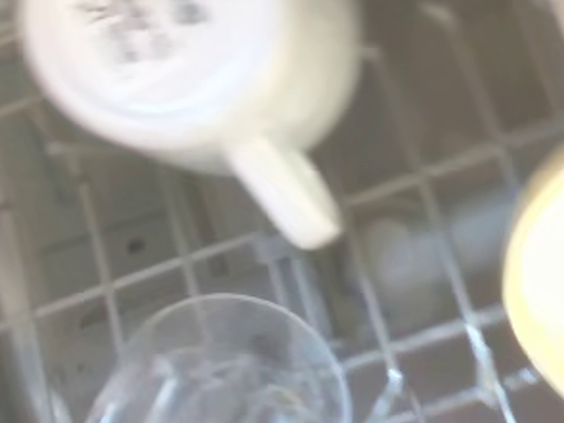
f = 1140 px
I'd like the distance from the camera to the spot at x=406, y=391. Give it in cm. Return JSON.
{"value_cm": 43.2}
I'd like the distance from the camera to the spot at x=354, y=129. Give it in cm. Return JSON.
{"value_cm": 44.0}
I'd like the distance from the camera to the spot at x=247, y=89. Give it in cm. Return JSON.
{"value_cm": 35.6}
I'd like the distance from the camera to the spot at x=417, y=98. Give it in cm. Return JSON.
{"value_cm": 43.6}
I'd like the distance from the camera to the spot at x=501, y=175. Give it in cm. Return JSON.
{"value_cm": 43.0}
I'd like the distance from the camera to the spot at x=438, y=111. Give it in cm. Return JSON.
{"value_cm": 43.5}
